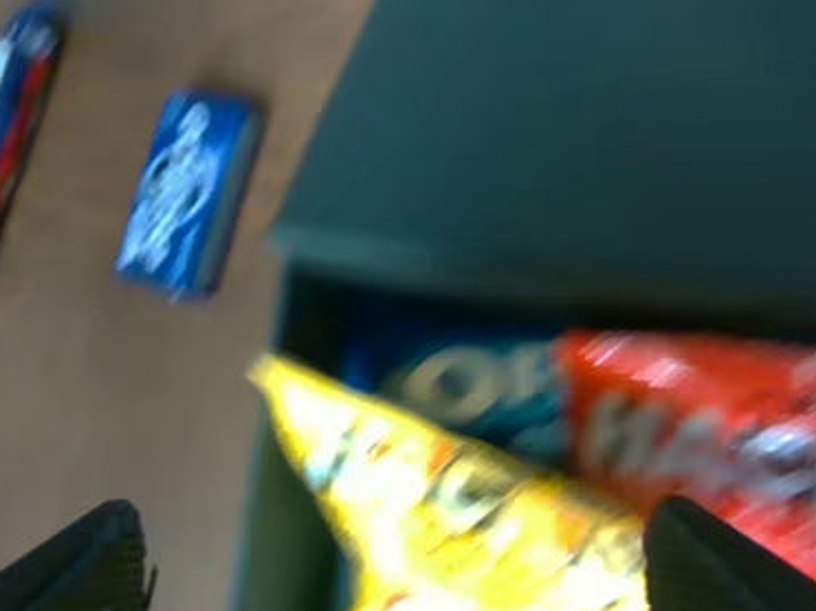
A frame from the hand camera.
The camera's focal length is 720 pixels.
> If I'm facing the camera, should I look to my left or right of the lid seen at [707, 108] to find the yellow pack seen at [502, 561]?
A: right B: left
A
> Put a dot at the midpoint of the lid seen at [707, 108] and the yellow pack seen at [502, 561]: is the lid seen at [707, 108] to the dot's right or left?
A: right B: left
A
